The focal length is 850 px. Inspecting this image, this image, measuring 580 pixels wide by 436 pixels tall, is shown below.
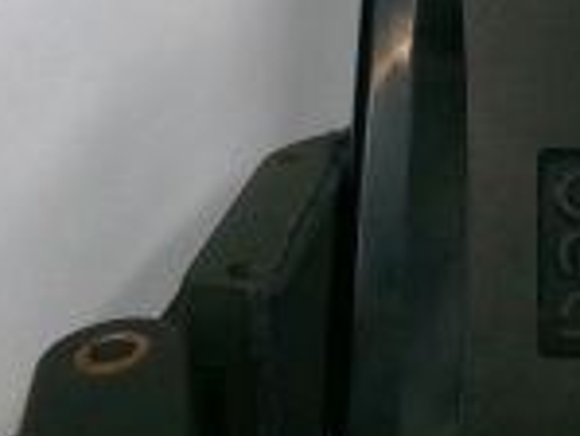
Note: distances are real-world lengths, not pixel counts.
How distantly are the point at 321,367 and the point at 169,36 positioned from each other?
0.069 metres

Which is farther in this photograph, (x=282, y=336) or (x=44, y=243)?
(x=44, y=243)

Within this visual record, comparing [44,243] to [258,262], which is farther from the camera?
[44,243]

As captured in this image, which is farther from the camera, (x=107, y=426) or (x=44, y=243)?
(x=44, y=243)

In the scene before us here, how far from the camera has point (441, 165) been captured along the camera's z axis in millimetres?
79

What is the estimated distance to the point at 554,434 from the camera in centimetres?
7.0

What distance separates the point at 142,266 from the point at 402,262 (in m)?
0.055

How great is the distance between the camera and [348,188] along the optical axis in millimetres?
85

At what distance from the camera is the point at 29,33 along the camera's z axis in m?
0.134

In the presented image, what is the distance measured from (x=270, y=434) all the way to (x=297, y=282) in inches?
0.46

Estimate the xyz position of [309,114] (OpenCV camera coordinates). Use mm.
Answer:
(3, -15, 124)

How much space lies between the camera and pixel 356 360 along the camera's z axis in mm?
75

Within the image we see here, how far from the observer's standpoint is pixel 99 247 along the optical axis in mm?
125

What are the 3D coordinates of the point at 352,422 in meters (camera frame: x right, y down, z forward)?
(0.006, 0.017, 0.074)

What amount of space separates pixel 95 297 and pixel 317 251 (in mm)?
55

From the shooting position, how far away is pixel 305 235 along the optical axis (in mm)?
75

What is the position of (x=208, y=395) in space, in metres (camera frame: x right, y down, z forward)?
(-0.006, 0.013, 0.069)

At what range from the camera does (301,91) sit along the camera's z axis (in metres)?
0.125

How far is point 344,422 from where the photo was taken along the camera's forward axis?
7.4 cm

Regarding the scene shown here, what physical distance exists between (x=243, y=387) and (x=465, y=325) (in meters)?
0.020

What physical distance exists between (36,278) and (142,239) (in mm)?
14
